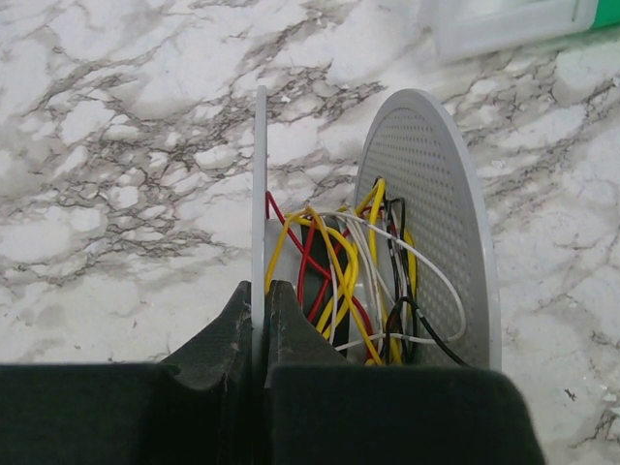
1. How far is the point at (78, 86) beyond the point at (585, 279) as seen from the camera? (in centimeters) Return JSON.
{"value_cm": 8.6}
2. depth of the point at (616, 96)
(in centimeters) Return JSON.
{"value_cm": 36.0}
3. Which is closer to the camera if you compare the point at (409, 131) and the point at (250, 122)? Return JSON.
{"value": "point at (409, 131)"}
